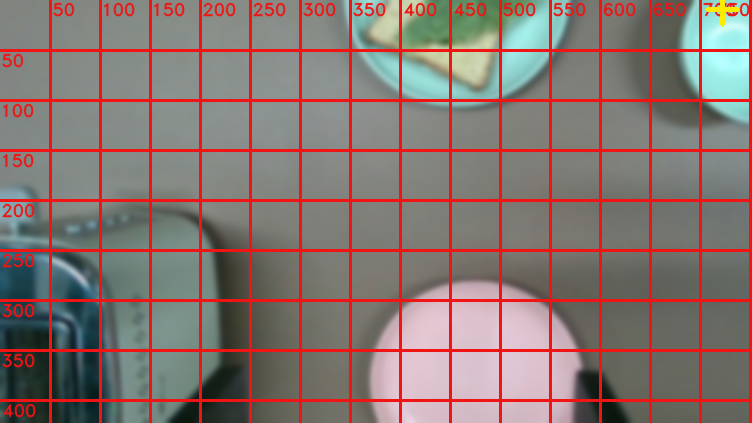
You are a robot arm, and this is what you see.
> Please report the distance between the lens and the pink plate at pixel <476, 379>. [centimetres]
approx. 53.9 cm
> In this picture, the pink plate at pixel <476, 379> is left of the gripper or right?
right
